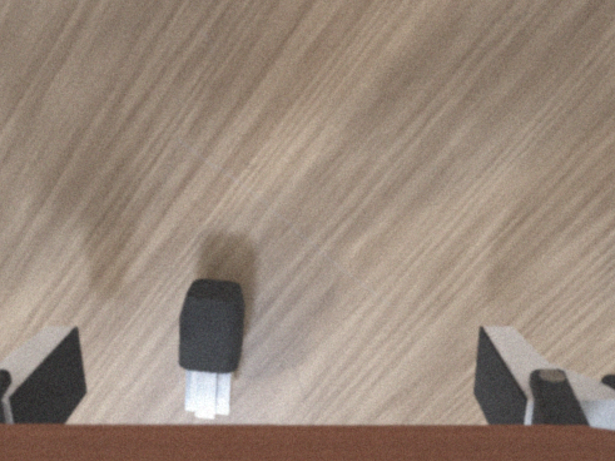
Depth of the plug near 211,343 from the viewer? (in centimetres) Number only.
=> 13.7
For this image, determine the depth of pixel 167,259. (in centimetres) Number only.
=> 14.5
Depth of pixel 332,317 from the viewer? (in centimetres) Number only.
=> 14.9
Report the depth value at pixel 469,201. (in centimetres) Number only.
=> 13.7
Distance of the plug near 211,343 relative to pixel 366,343? (in centimetres) Number only.
=> 4.3
Which is nearer in depth, pixel 242,92 or pixel 366,343?
=> pixel 242,92
For this image, determine the depth of pixel 313,218. (in centimetres) Number only.
=> 14.0
